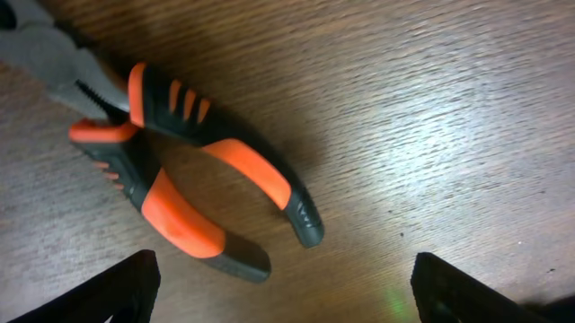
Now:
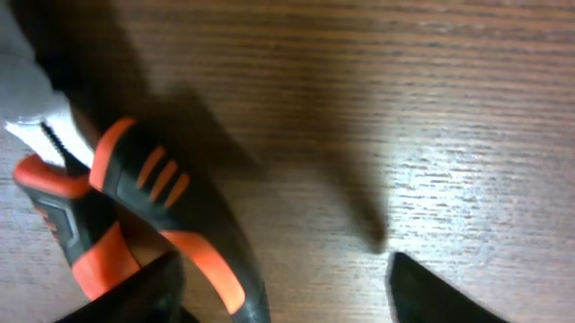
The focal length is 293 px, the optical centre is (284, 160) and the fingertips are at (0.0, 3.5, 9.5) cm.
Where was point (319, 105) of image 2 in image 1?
out of view
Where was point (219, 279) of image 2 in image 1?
[264, 177]
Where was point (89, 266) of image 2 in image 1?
[155, 205]
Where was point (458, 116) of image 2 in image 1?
out of view
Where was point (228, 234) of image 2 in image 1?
[258, 139]
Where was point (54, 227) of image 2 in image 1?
[115, 174]
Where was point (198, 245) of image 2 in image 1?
[235, 149]
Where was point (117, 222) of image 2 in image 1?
[161, 169]
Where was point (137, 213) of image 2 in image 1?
[179, 136]
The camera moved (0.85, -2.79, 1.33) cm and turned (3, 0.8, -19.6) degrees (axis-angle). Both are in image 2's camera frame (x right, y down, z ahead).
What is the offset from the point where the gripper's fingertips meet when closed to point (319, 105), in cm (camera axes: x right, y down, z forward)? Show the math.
Match in image 1: out of view, so can't triangulate
Estimated depth ≈ 8.2 cm
Right of the camera = (x - centre x) * depth / focal length = (319 - 284) * 8.2 / 293 = 1.0 cm
Down from the camera = (y - centre y) * depth / focal length = (105 - 160) * 8.2 / 293 = -1.5 cm
From the fingertips = (right, down, depth) - fingertips = (1.0, -1.5, 8.2) - (0.0, 3.5, 9.5) = (1.0, -5.0, -1.3) cm
Between the fingers? no
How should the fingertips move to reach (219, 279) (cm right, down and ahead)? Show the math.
Match in image 1: (264, 177)
Lens distortion: small
Corrected for the turn = (264, 177) rotated by (-3, -0.8, 19.6) degrees = (253, 184)
Disparity in y = 184 - 279 = -95 px
Pixels from centre = 184 - 160 = 24 px
Depth = (focal length * move down - pixels from centre * move ahead) / disparity = (293 * (-2.79) - 24 * 1.33) / (-95) = (-817.47 - 31.92) / (-95) = -849.39 / (-95) = 8.9 cm
Right of the camera = (x - centre x) * depth / focal length = (219 - 284) * 8.9 / 293 = -2.0 cm
Down from the camera = (y - centre y) * depth / focal length = (279 - 160) * 8.9 / 293 = 3.6 cm
From the fingertips = (right, down, depth) - fingertips = (-2.0, 3.6, 8.9) - (0.0, 3.5, 9.5) = (-2.0, 0.1, -0.6) cm
Between the fingers? yes
